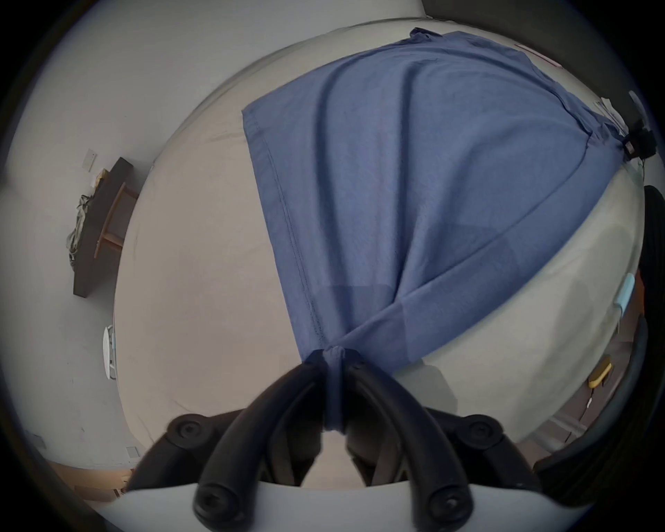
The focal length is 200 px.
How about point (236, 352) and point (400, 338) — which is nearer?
point (400, 338)

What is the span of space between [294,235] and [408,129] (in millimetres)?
136

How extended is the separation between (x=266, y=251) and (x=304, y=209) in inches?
1.78

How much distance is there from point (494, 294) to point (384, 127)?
157 mm

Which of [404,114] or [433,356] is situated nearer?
[433,356]

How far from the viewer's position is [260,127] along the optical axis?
0.768 feet

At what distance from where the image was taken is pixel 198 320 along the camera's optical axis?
0.161 metres

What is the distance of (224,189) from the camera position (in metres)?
0.208

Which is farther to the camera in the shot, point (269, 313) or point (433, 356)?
point (269, 313)

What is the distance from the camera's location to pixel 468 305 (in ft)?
0.303

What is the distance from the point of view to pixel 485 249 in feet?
0.315

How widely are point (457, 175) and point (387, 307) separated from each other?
10.5 centimetres

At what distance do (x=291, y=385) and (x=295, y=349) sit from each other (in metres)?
0.048

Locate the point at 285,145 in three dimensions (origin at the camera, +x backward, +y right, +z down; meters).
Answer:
(-0.190, -0.053, -0.136)

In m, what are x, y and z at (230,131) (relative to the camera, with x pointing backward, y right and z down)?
(-0.281, -0.194, -0.255)

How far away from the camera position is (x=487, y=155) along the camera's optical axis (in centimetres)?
10.9

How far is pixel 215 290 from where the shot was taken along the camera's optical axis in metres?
0.162

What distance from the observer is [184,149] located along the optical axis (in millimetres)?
400

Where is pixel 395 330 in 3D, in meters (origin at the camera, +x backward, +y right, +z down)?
(-0.103, 0.035, 0.036)

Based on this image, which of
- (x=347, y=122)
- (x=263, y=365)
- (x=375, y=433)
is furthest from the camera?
(x=347, y=122)

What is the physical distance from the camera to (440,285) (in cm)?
9.9

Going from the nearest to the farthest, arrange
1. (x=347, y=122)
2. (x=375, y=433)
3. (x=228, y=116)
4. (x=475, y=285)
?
(x=375, y=433) < (x=475, y=285) < (x=347, y=122) < (x=228, y=116)

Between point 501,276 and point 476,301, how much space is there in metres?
0.022
